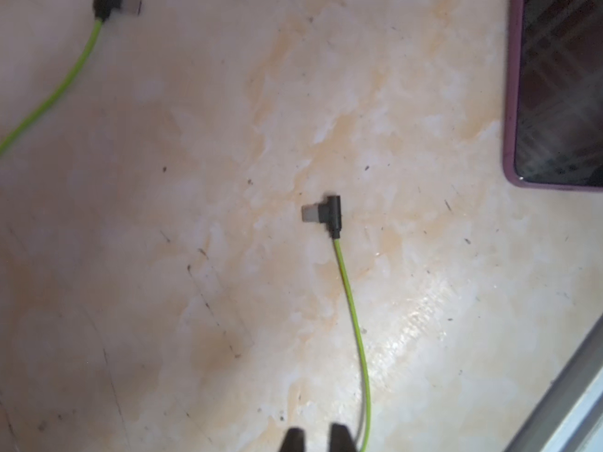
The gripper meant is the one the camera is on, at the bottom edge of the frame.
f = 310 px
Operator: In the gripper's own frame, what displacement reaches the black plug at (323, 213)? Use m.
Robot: Right 0.005 m, then up 0.036 m, then forward 0.101 m
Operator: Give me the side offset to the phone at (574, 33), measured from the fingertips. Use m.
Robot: Right 0.143 m
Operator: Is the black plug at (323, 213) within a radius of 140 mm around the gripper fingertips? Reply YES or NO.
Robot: YES
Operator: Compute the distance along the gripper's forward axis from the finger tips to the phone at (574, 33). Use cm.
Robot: 14.6 cm
